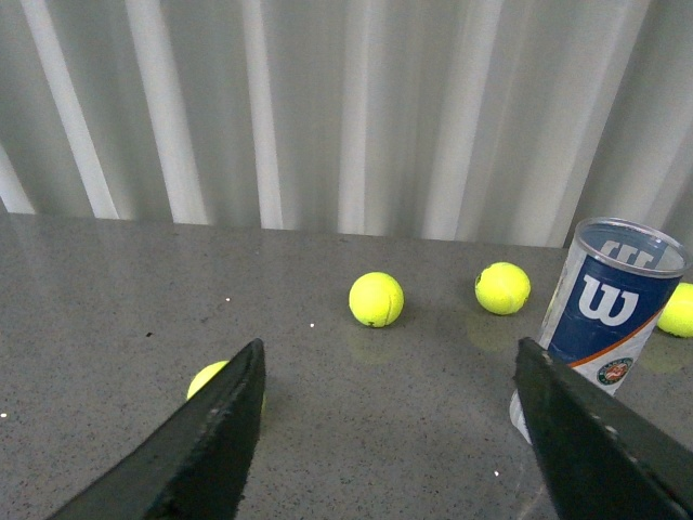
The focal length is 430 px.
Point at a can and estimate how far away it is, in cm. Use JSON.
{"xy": [624, 268], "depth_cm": 28.0}
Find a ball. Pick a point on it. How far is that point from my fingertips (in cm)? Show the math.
Where the fingertips would meet: pixel (383, 357), depth ≈ 10.2 cm
Ball: pixel (376, 295), depth ≈ 50.7 cm
Forward = object depth − fingertip depth = 50.7 − 10.2 = 40.5 cm
Right of the fingertips ≈ 2.7 cm
Down from the fingertips ≈ 1.3 cm
Distance = √(forward² + right² + down²) = √(40.5² + 2.7² + 1.3²) = 40.6 cm
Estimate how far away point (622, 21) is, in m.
0.547
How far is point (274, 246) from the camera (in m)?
0.701
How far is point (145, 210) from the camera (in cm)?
77.6
